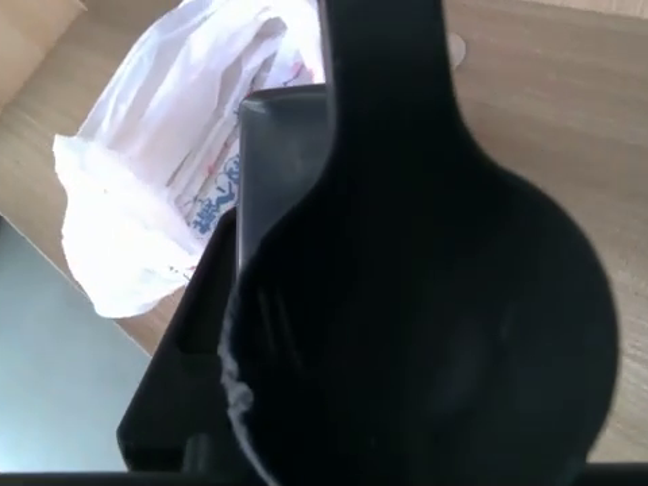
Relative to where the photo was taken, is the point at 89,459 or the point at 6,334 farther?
the point at 6,334

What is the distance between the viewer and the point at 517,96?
1.385ft

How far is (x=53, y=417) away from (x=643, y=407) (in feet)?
4.834

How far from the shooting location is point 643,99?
15.36 inches

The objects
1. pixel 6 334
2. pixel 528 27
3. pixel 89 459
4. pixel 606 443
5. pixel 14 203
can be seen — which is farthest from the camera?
pixel 6 334

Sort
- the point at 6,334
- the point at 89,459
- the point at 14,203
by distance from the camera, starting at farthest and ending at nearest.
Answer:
the point at 6,334, the point at 89,459, the point at 14,203

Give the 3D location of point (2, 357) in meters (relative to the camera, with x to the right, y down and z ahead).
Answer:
(-1.102, 0.393, 1.405)

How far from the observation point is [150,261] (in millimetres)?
382

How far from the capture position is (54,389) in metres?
1.305

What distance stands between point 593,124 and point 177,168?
40.0 centimetres

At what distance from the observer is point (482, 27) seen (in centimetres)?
46.2

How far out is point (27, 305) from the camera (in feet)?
4.803

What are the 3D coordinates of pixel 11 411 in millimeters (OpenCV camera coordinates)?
(-997, 539, 1312)

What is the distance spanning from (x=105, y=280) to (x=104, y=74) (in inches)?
14.26

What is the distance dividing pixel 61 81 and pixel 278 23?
1.239 feet

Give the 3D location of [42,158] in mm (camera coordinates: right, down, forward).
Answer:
(-396, -119, 584)

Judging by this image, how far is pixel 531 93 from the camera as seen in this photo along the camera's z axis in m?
0.419

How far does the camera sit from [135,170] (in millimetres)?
433

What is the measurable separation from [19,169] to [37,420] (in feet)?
3.442

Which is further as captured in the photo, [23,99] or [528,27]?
[23,99]

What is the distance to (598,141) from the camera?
1.267 ft

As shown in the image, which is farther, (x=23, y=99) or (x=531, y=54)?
(x=23, y=99)

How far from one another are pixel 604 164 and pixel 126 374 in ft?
4.232
